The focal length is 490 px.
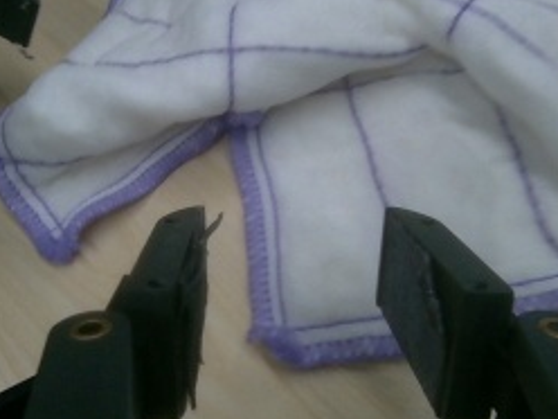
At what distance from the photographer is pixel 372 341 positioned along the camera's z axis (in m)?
0.134

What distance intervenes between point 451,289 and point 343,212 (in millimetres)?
81

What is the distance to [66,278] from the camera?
160 mm

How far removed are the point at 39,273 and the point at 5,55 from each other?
0.115 m

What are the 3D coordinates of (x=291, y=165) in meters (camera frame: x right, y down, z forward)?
(0.004, -0.015, 0.166)

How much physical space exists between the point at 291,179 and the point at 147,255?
3.51 inches

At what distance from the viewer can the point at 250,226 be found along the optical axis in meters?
0.158

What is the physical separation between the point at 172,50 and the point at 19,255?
0.090 m

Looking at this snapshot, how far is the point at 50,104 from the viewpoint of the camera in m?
0.163

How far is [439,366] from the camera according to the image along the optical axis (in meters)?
0.078

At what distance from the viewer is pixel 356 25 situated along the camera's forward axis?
0.169 meters

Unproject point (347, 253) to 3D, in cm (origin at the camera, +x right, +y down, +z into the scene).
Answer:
(2.0, 1.3, 14.9)

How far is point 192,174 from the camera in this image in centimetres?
17.1

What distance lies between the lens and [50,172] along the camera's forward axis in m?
0.172

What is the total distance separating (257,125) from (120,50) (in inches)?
2.63

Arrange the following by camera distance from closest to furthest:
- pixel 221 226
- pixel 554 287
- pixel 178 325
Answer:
pixel 178 325
pixel 554 287
pixel 221 226

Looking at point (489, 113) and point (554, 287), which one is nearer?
point (554, 287)

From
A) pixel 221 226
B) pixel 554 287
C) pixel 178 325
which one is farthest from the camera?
pixel 221 226

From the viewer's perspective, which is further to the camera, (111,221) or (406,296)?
(111,221)

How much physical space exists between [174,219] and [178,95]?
0.077 meters

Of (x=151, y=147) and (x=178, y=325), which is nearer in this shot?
(x=178, y=325)

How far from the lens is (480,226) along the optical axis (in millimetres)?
147

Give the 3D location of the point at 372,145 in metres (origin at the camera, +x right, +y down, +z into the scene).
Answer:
(0.031, -0.021, 0.165)
